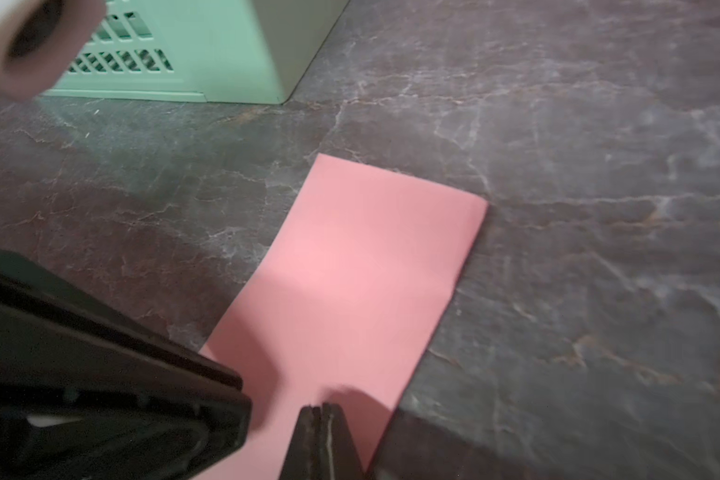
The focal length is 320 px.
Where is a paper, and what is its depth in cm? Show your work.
Pixel: (322, 333)
Opposite edges: (220, 321), (394, 407)
Apparent span = sqrt((394 - 220)**2 + (407 - 321)**2) = 194 px
Physical span ~ 7.3 cm
Depth = focal length * physical span / apparent span = 320 * 7.3 / 194 = 12.0 cm
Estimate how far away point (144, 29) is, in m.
0.194
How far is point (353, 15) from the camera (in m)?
0.229
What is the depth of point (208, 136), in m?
0.200
